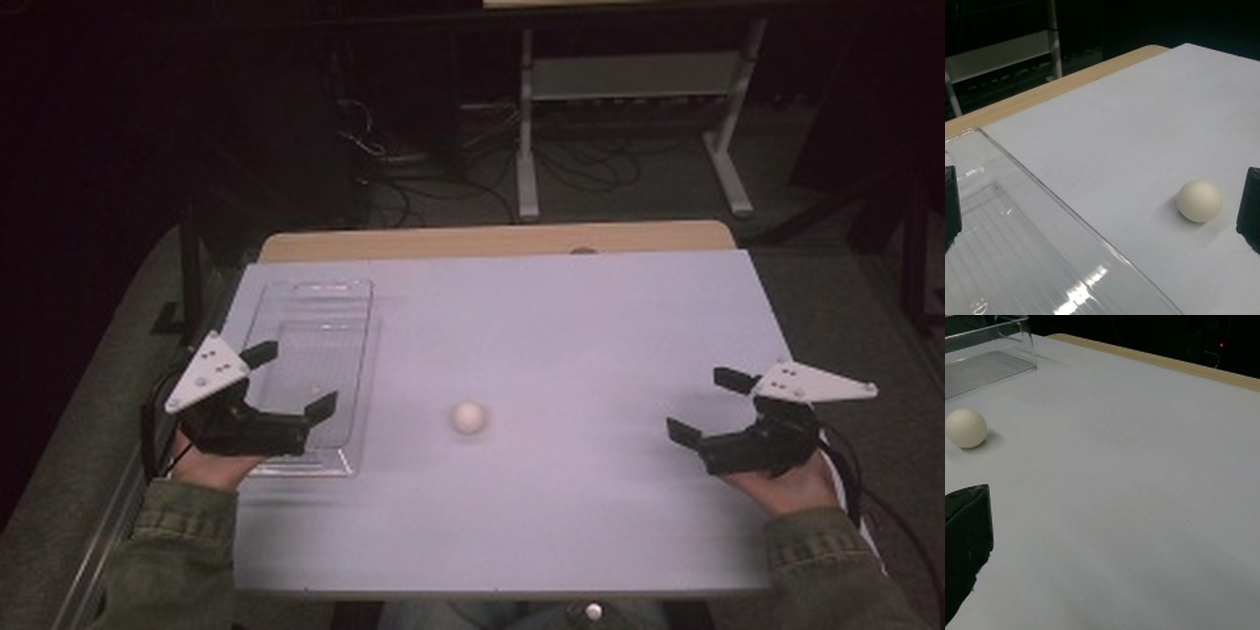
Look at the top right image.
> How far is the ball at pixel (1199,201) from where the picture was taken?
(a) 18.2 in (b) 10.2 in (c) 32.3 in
b
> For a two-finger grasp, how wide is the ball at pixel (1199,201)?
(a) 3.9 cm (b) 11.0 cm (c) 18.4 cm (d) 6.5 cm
a
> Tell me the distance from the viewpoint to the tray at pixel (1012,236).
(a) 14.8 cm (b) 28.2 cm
b
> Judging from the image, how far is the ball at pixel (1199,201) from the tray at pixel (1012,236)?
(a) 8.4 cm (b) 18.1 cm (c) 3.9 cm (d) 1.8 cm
b
